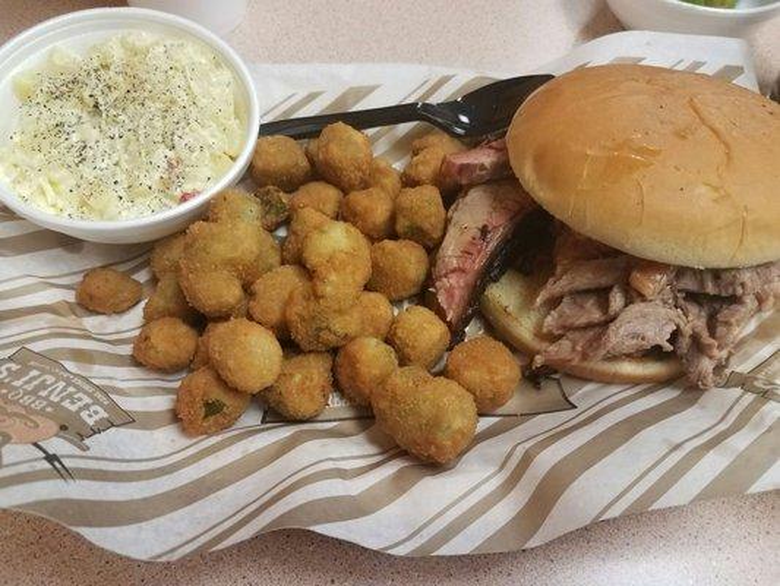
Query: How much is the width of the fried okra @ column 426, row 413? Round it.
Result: About 3 centimetres.
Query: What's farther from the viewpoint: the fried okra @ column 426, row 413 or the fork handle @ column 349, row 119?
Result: My answer is the fork handle.
